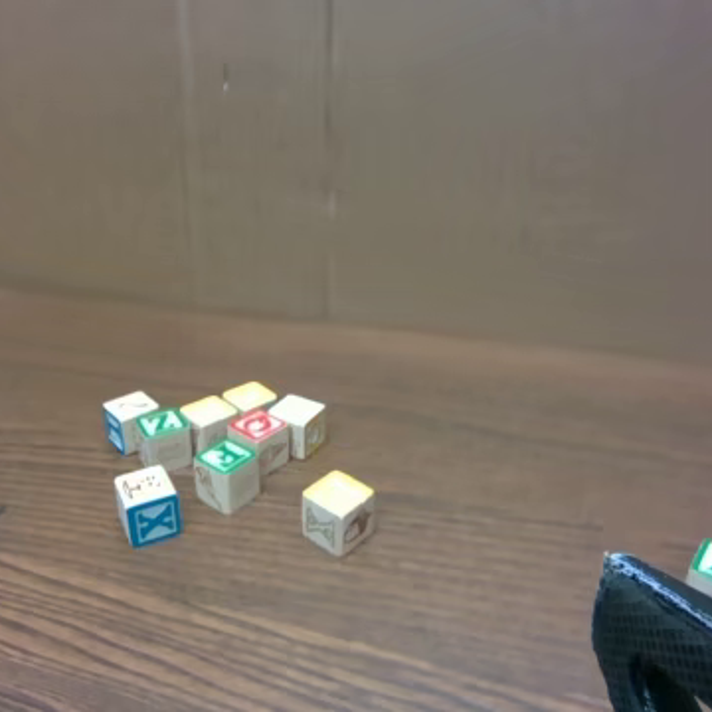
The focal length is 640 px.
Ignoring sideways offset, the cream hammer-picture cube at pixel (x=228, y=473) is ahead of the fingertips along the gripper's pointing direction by 24.2 centimetres.
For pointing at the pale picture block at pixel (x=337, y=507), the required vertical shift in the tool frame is down.
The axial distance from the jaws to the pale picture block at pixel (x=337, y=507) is 20.9 centimetres.
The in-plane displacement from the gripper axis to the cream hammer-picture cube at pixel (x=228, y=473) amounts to 3.2 centimetres to the left and 14.9 centimetres down.
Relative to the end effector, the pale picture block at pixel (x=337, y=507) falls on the right.
